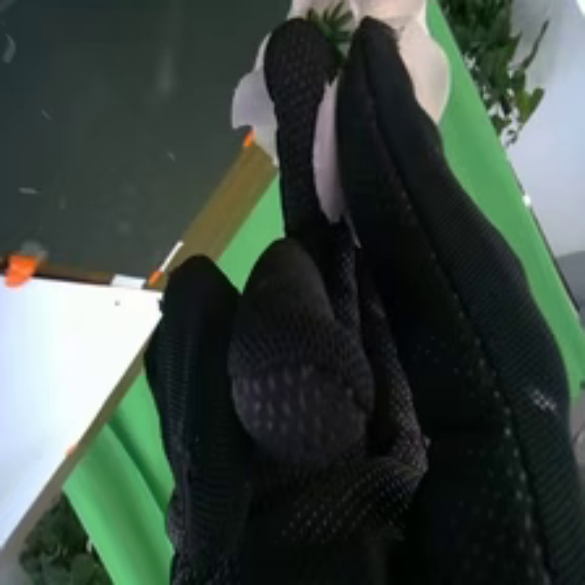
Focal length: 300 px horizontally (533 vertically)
**Question:** quick check: the spot at pixel [171, 181] or the spot at pixel [118, 369] closer to cam?
Options: the spot at pixel [171, 181] | the spot at pixel [118, 369]
**Answer:** the spot at pixel [171, 181]

**Question:** quick check: the spot at pixel [142, 87] or the spot at pixel [171, 152] closer to cam?
Options: the spot at pixel [171, 152] | the spot at pixel [142, 87]
**Answer:** the spot at pixel [142, 87]

**Question:** quick check: the spot at pixel [150, 108] or the spot at pixel [137, 207] closer to cam?
Options: the spot at pixel [150, 108] | the spot at pixel [137, 207]
**Answer:** the spot at pixel [150, 108]

**Question:** How much distance lies between the spot at pixel [137, 207] and the spot at pixel [171, 152], point to point?
Options: 17 mm | 89 mm | 51 mm | 30 mm
**Answer:** 30 mm

**Question:** Report the depth value at the spot at pixel [134, 233].
Options: 200 mm | 351 mm
**Answer:** 200 mm

